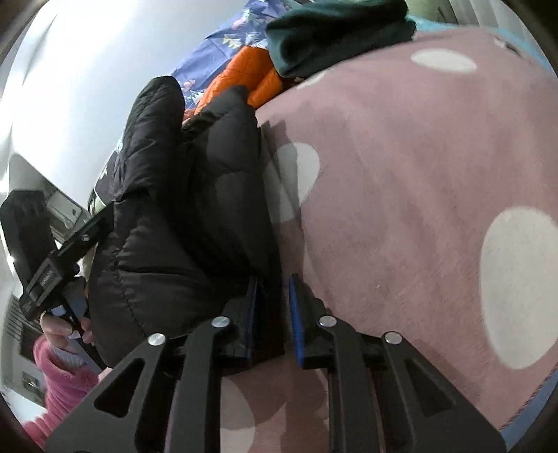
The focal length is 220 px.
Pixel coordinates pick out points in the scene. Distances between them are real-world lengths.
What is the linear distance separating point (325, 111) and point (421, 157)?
0.103 metres

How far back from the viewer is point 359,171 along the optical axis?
118 millimetres

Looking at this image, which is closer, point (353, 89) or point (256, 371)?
point (256, 371)

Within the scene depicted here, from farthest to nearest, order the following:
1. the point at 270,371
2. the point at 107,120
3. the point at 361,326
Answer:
the point at 107,120 > the point at 270,371 > the point at 361,326

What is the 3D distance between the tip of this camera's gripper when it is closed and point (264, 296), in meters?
0.016

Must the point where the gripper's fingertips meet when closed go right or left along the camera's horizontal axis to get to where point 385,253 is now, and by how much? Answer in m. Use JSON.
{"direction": "right", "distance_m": 0.050}

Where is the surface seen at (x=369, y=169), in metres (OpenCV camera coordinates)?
(0.054, -0.034, 0.113)

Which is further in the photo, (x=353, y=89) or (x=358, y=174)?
(x=353, y=89)

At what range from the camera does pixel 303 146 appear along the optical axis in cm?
16.6

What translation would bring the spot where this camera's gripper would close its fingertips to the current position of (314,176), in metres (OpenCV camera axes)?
(0.025, -0.073, 0.014)

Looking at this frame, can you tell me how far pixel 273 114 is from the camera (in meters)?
0.245

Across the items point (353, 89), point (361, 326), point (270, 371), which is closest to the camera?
point (361, 326)

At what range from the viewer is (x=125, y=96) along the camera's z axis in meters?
0.987

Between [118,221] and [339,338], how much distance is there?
0.146 metres

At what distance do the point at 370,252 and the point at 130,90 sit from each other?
1634 millimetres

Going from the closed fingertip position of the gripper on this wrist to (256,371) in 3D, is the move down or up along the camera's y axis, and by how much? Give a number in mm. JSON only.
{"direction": "down", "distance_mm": 50}

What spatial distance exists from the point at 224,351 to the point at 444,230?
0.102 meters

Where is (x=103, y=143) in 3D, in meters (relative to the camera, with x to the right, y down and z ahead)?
(-1.330, -0.663, 1.175)

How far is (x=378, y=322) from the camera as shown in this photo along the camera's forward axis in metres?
0.080

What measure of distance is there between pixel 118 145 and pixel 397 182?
5.277 ft

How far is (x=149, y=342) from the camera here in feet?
0.202

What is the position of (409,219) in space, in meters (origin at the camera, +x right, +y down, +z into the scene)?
(0.063, -0.004, 0.088)

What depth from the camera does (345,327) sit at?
73 mm

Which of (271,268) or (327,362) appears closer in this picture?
(327,362)

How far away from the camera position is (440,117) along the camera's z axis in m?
0.090

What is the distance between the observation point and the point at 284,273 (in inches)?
5.08

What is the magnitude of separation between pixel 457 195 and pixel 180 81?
129.0 cm
